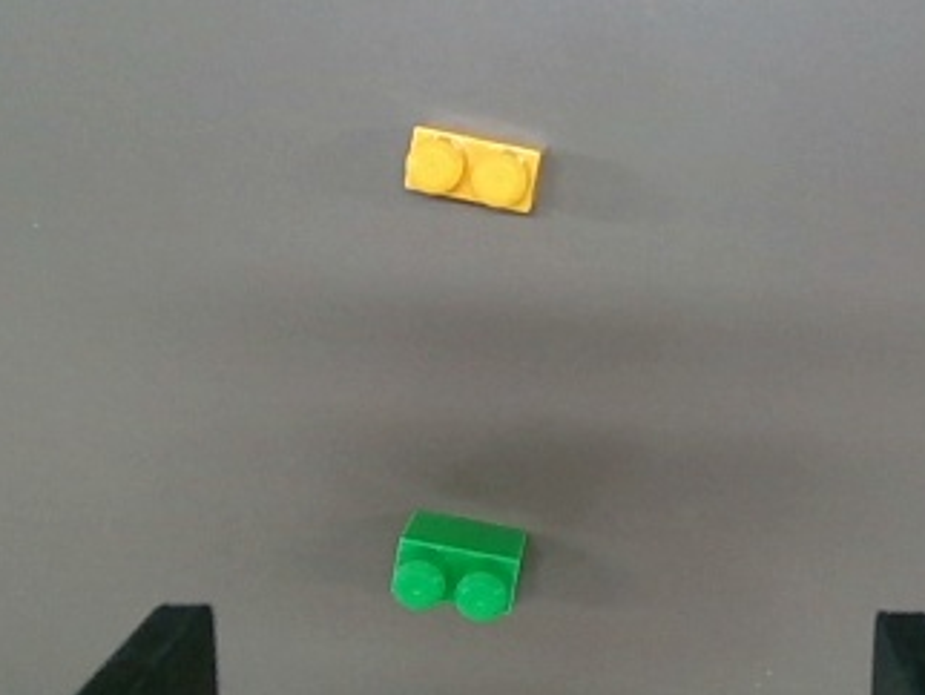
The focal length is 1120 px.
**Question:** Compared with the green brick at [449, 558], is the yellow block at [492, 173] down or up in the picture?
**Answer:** Up

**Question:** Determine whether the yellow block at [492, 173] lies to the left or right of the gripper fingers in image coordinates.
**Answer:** Left

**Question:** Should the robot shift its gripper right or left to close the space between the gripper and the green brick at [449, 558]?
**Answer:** Left

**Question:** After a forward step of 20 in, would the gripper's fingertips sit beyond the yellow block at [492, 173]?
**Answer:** Yes

